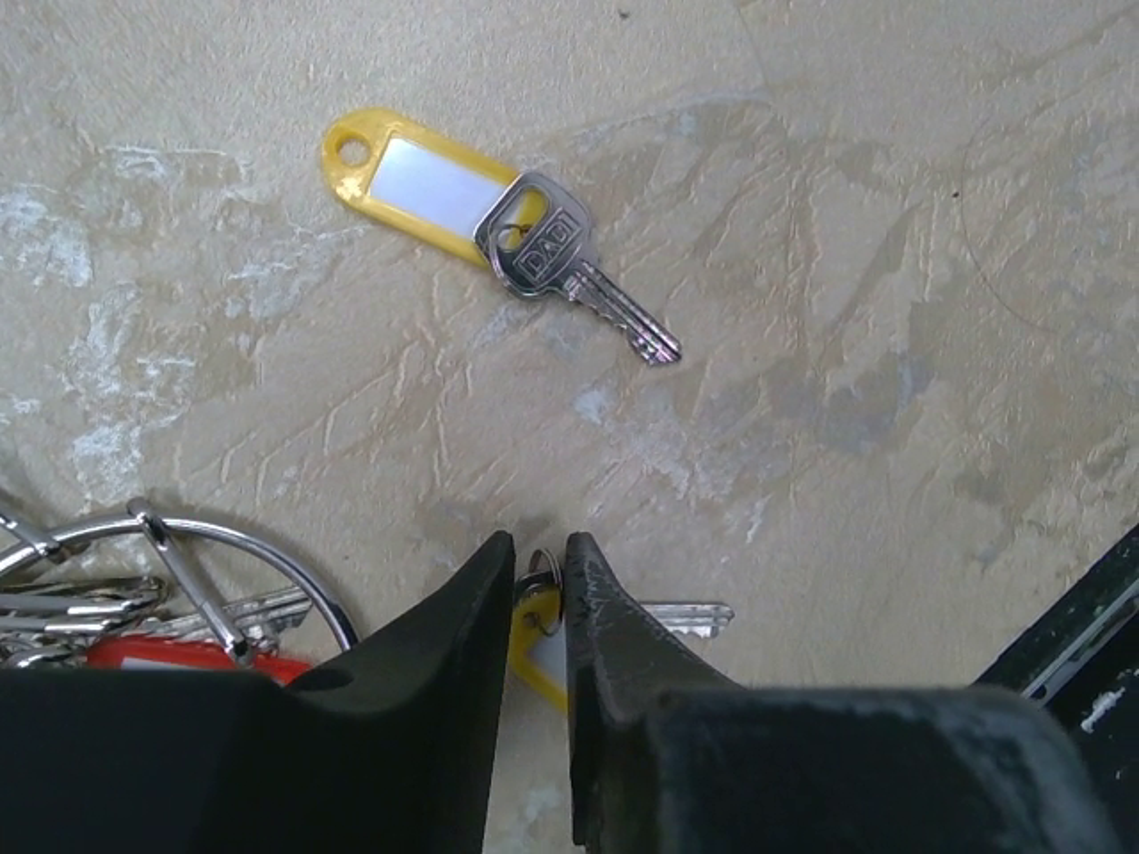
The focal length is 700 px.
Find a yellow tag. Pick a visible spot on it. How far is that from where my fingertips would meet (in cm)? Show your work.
Where the fingertips would meet: at (540, 549), depth ≈ 14.8 cm
Yellow tag: at (394, 169), depth ≈ 14.3 cm
Forward = object depth - fingertip depth = 14.3 - 14.8 = -0.5 cm
Right of the fingertips ≈ -3.0 cm
Down from the fingertips ≈ -7.9 cm
Distance = √(forward² + right² + down²) = √((-0.5)² + (-3.0)² + (-7.9)²) = 8.5 cm
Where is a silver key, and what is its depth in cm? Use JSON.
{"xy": [547, 258], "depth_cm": 14.8}
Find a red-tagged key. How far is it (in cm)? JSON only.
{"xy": [125, 653], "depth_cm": 13.2}
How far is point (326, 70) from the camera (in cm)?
14.0
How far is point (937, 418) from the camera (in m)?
0.178
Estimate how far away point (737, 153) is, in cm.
16.2
